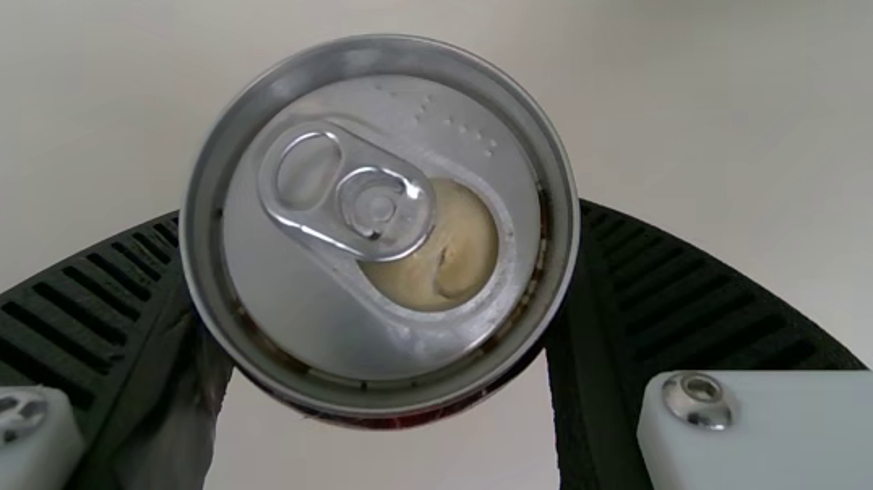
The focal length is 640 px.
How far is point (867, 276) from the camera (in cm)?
29.5
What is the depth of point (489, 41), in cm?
32.4
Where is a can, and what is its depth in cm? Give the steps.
Pixel: (301, 294)
Endpoints: (292, 405), (468, 52)
Apparent size = sqrt((468 - 292)^2 + (405 - 52)^2) = 394 px
Actual size: about 6.2 cm
Distance = focal length * actual size / apparent size = 640 * 6.2 / 394 = 10.1 cm
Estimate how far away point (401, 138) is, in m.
0.107
